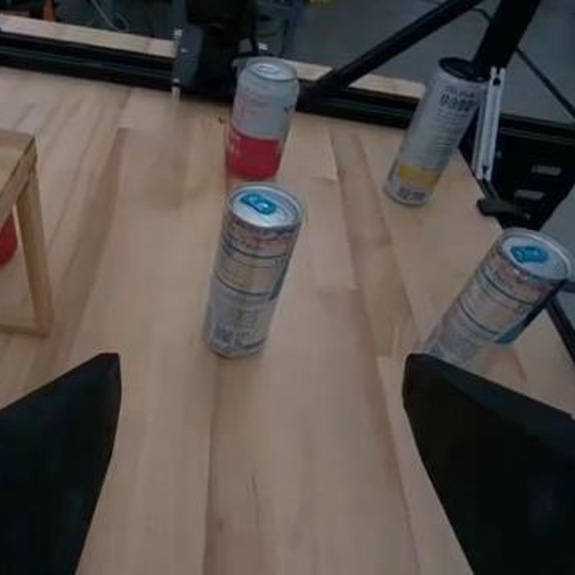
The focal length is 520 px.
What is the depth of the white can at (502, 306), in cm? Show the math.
True size ≈ 5.0 cm
Edge pixels: (468, 279), (525, 325)
Size in pixels = √((525 − 468)² + (325 − 279)²) = 73 px
Distance = focal length × true size / size in pixels = 520 × 5.0 / 73 = 35.6 cm
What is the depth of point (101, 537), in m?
0.314
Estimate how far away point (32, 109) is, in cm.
65.5
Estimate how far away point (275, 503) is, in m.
0.345
